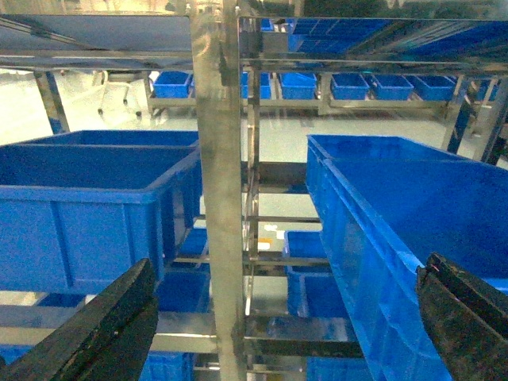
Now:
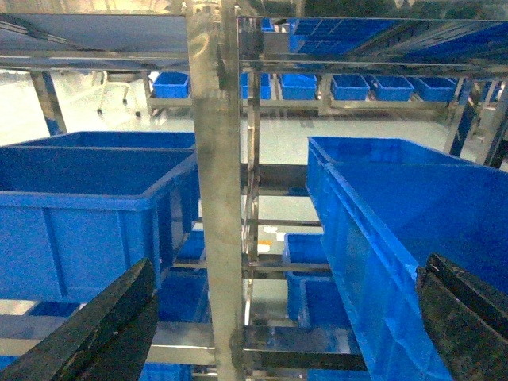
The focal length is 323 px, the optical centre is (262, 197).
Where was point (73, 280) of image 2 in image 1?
[80, 272]
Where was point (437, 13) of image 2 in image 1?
[427, 13]
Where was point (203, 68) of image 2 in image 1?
[205, 68]
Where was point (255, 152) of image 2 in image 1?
[255, 150]
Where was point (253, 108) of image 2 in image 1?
[253, 107]
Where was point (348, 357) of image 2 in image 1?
[345, 345]
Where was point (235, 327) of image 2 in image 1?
[236, 316]
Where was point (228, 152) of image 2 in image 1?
[229, 145]
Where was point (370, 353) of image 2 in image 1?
[365, 339]
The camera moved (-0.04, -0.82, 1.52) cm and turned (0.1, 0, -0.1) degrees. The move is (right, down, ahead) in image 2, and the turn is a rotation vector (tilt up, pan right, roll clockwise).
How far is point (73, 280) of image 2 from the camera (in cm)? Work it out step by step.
In image 1: (80, 272)
Lens distortion: small
Corrected for the turn = (80, 272) rotated by (-0.1, 0, 0.1) degrees = (80, 272)
Shift in y = 272 - 280 = -8 px, too small to triangulate
Estimated depth ~ 45.9 cm
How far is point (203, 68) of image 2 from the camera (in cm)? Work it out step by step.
In image 1: (205, 68)
Lens distortion: small
Corrected for the turn = (205, 68) rotated by (-0.1, 0, 0.1) degrees = (205, 69)
Shift in x = 205 - 203 = 2 px, too small to triangulate
Estimated depth ~ 24.1 cm
